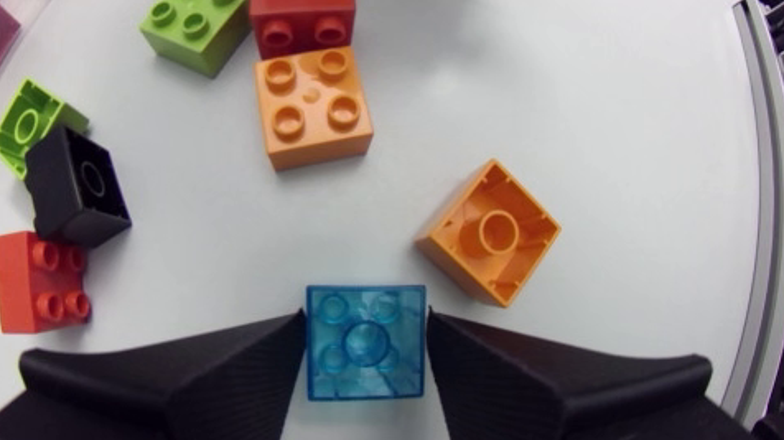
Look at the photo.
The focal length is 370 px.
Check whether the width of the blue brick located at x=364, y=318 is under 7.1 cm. yes
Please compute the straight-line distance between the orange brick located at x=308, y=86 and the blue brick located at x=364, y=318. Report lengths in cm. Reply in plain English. About 6.8 cm.
